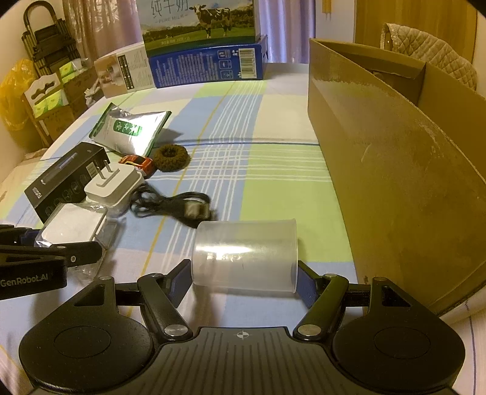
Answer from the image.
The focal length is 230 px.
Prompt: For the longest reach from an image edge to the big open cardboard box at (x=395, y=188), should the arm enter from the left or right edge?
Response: Left

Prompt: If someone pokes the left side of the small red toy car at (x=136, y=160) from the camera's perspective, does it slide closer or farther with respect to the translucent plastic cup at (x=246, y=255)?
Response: Closer

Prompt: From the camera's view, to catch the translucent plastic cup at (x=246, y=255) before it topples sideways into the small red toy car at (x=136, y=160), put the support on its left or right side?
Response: Left

